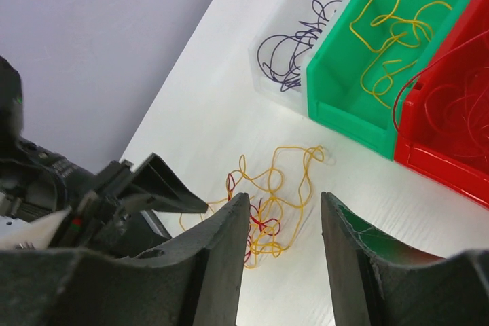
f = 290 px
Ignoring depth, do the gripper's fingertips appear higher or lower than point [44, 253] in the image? higher
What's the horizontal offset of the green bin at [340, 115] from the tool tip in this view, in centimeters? 6 centimeters to the right
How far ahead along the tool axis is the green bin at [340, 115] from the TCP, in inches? 6 inches
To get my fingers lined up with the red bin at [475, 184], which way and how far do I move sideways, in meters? 0.15 meters to the right
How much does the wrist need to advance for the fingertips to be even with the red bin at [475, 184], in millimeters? 50 millimeters
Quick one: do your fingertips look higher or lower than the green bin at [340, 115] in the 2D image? lower
